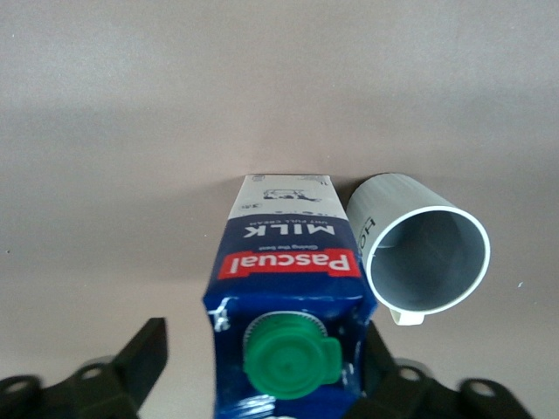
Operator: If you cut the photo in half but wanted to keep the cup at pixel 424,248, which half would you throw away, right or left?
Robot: left
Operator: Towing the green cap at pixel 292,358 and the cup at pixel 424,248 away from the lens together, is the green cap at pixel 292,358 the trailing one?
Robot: yes
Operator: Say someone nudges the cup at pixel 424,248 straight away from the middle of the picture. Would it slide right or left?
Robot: right
